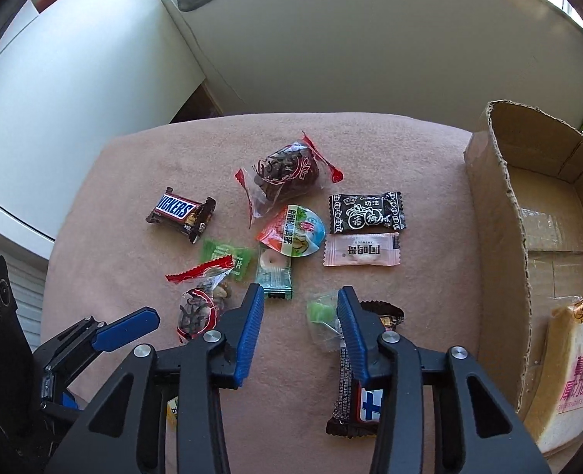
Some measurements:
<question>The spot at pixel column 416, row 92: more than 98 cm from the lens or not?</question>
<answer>No</answer>
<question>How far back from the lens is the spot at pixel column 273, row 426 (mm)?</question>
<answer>118 mm</answer>
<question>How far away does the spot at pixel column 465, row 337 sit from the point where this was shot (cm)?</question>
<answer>10.8 cm</answer>
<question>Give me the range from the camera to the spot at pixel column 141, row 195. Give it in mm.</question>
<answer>237 mm</answer>
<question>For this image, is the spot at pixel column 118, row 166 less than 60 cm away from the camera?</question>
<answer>Yes</answer>
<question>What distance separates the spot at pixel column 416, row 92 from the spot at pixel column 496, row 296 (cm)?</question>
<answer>57.8 cm</answer>
